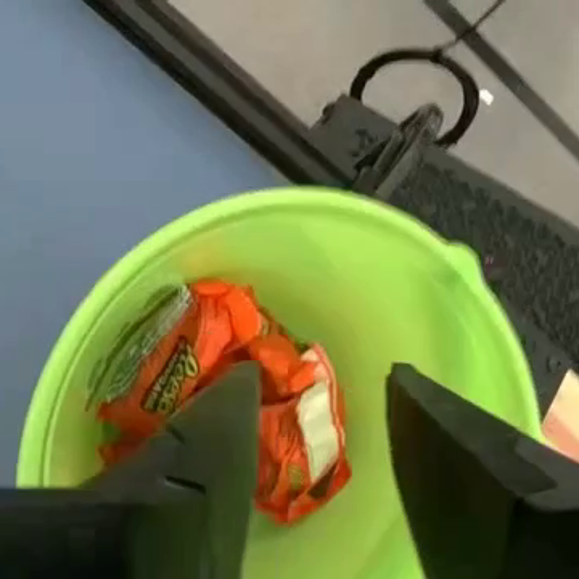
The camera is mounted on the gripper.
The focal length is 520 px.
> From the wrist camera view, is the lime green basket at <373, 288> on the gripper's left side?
No
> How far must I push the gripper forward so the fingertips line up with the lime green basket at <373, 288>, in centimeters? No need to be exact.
8
